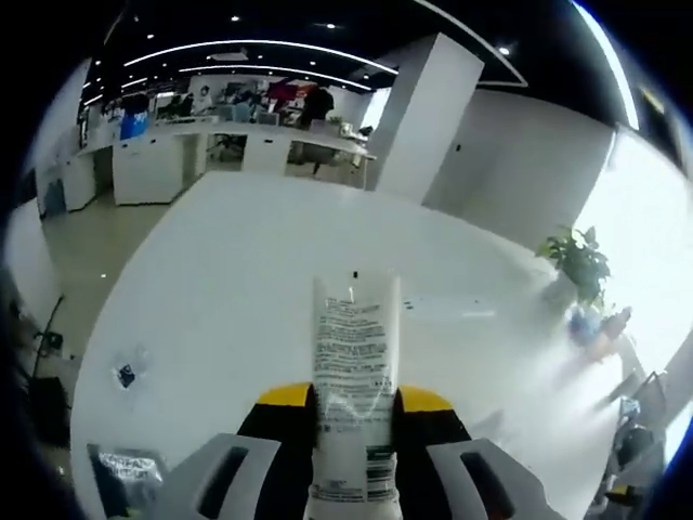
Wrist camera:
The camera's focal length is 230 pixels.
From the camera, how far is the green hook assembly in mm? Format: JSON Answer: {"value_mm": null}
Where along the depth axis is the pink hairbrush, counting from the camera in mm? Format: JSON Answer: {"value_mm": null}
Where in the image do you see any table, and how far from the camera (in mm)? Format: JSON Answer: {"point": [217, 282], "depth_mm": 289}
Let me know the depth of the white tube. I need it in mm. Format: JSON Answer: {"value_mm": 99}
